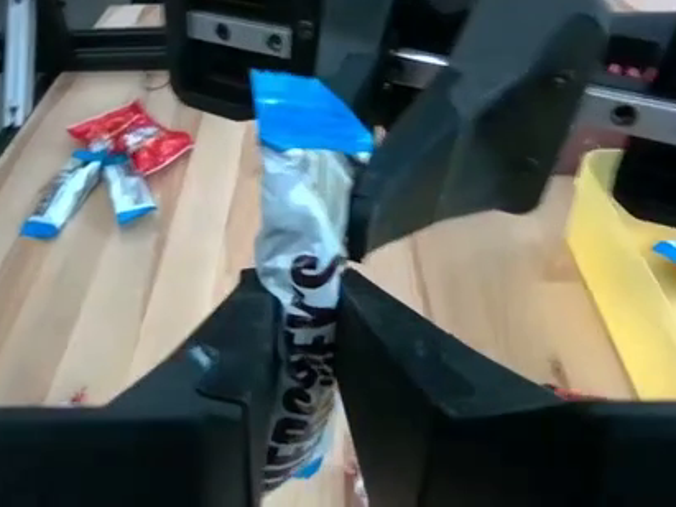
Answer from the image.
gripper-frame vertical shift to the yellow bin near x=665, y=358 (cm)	11 down
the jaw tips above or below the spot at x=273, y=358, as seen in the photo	above
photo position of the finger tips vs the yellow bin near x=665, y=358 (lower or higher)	higher
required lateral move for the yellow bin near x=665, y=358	right
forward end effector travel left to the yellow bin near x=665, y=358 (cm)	13
